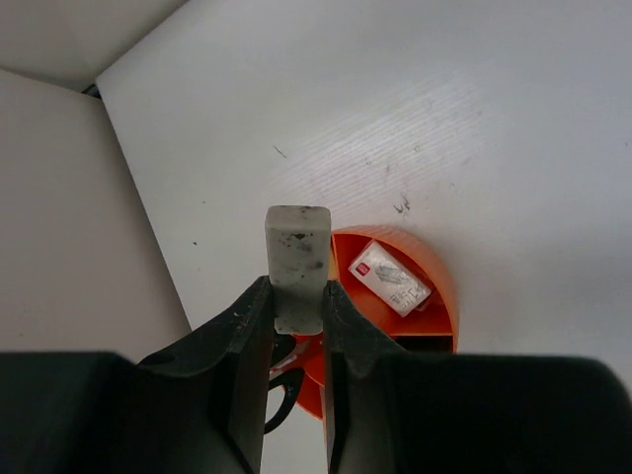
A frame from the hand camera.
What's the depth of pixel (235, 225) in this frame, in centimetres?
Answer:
Maybe 41.7 cm.
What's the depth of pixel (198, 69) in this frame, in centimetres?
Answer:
Maybe 40.9 cm.
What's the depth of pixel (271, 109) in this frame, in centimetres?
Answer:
Maybe 38.2 cm.
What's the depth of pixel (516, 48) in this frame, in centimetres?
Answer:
Maybe 29.2 cm.
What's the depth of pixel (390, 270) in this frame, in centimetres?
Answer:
Maybe 27.3 cm.
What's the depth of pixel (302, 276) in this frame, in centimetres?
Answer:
Maybe 13.4 cm.
